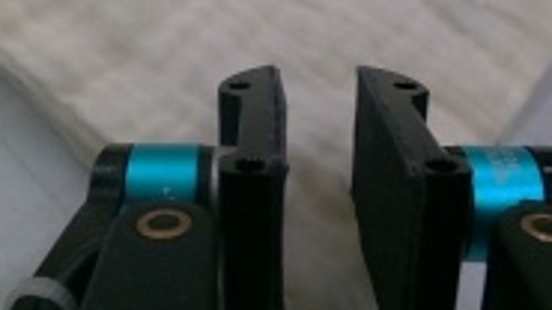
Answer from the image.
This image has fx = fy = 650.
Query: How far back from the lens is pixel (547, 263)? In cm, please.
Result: 6.6 cm.
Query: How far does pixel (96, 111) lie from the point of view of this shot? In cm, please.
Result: 12.3 cm.
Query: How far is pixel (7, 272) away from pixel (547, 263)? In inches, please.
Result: 3.3 in.
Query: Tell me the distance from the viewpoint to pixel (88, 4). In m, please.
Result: 0.131 m.
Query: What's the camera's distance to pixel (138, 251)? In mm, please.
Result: 64 mm.
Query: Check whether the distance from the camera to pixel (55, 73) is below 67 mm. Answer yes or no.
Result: No.
